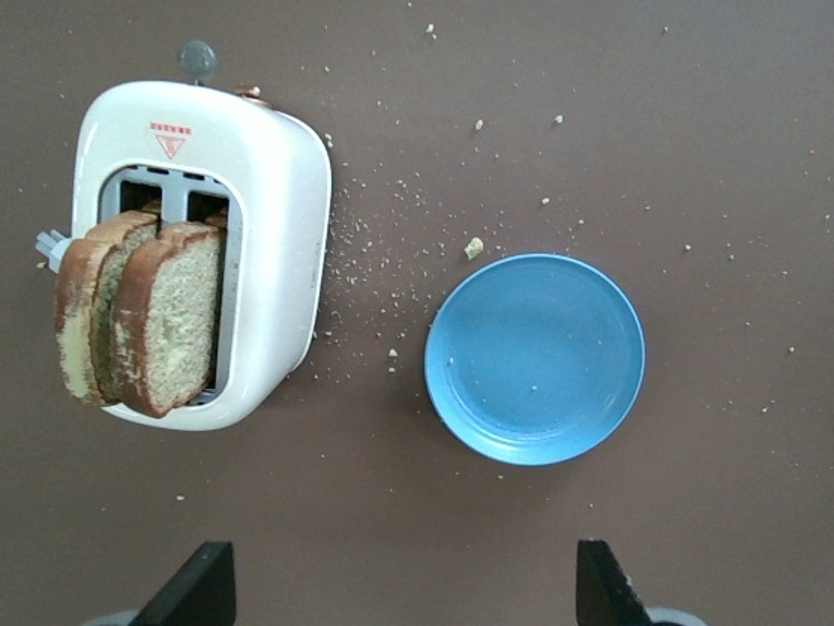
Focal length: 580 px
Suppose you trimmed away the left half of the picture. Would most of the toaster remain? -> No
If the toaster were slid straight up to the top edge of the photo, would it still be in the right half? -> No
